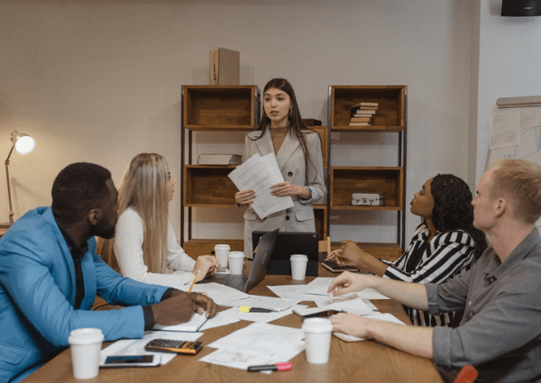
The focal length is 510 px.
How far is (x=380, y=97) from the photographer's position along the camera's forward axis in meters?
4.32

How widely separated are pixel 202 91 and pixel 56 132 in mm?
1443

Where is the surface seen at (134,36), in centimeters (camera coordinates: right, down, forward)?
(-121, -138, 455)

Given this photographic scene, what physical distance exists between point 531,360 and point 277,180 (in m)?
1.78

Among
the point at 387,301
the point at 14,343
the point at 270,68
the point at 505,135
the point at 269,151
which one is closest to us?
the point at 14,343

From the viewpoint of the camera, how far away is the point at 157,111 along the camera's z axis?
15.0 ft

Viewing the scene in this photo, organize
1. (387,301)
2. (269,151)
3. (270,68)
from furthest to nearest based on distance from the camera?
(270,68), (269,151), (387,301)

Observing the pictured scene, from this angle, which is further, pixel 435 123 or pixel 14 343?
pixel 435 123

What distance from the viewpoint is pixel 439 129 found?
4387 mm

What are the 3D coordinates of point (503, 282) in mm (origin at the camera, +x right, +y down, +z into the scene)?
(586, 229, 1281)

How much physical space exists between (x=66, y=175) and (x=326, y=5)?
3.55 metres

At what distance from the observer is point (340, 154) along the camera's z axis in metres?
4.44

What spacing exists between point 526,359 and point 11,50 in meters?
4.83

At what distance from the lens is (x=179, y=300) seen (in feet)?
4.59

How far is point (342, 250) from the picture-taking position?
89.4 inches

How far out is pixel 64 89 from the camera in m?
4.62

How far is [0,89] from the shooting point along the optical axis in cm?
466

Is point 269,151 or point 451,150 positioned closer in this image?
point 269,151

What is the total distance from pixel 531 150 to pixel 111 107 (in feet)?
11.3

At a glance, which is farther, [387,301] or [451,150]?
[451,150]

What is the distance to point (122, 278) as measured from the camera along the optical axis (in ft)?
5.71

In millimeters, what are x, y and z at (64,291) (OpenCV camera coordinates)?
(-586, 285, 1448)

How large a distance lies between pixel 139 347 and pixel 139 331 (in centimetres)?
6
